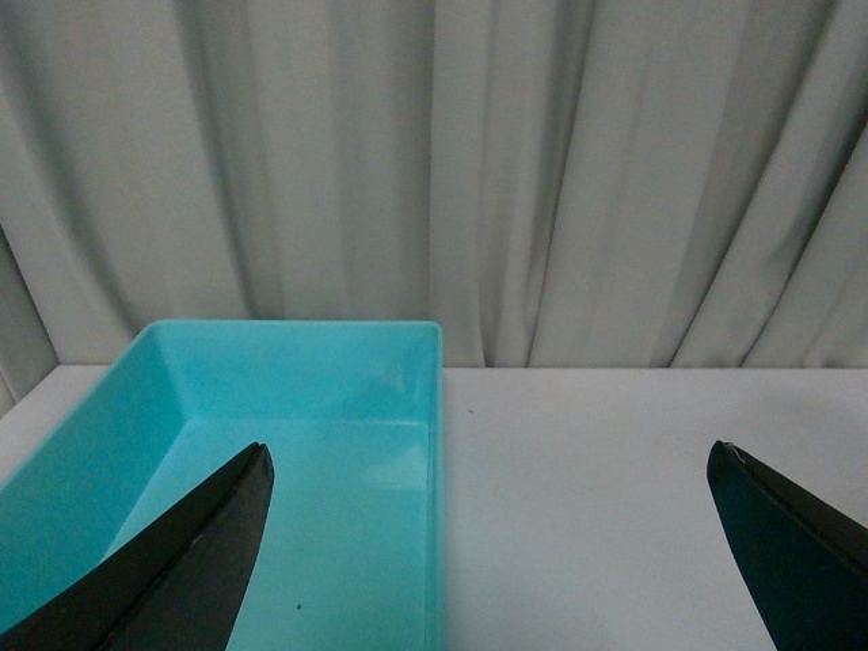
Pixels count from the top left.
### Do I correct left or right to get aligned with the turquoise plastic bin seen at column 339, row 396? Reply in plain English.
Left, judging by the image.

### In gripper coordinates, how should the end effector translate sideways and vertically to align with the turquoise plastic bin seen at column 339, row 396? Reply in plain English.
You'd move 0.091 m left and 0.218 m down.

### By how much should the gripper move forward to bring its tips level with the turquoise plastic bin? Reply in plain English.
0.310 m or so.

